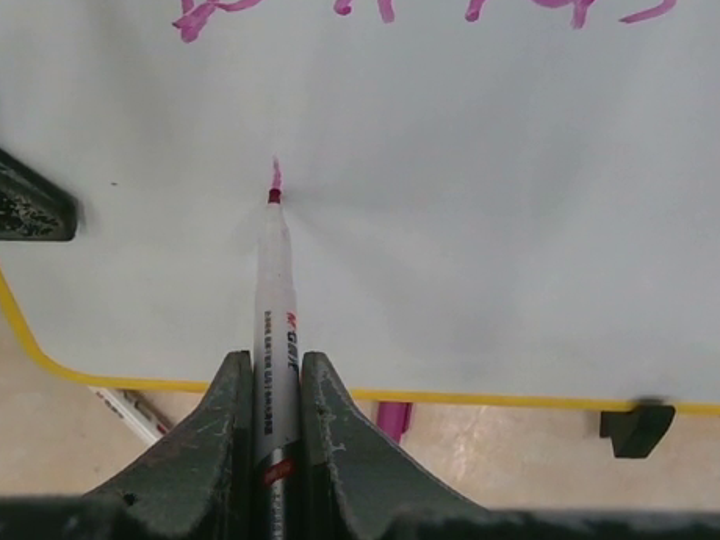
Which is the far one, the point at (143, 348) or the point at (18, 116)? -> point at (143, 348)
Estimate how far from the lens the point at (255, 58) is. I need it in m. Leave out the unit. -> 0.154
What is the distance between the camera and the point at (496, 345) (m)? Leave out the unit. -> 0.237
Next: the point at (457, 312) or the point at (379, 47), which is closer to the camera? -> point at (379, 47)
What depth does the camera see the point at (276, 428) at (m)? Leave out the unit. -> 0.098
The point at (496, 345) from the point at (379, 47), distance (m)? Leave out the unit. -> 0.121
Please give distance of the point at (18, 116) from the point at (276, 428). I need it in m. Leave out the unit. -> 0.117
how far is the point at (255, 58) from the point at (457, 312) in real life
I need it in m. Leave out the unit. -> 0.109
